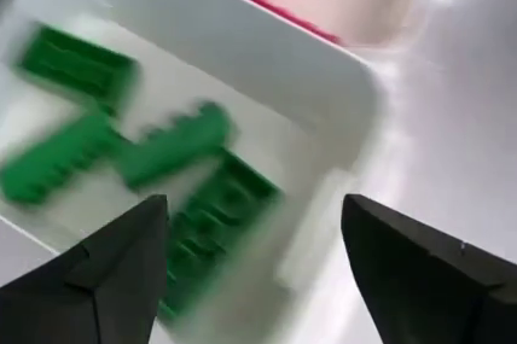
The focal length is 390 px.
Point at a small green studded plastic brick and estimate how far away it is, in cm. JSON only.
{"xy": [36, 172], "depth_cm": 19.6}
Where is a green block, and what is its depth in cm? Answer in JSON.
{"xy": [65, 62], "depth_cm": 22.1}
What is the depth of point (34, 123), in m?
0.234
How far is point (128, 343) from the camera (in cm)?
7.8
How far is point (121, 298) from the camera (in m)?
0.073
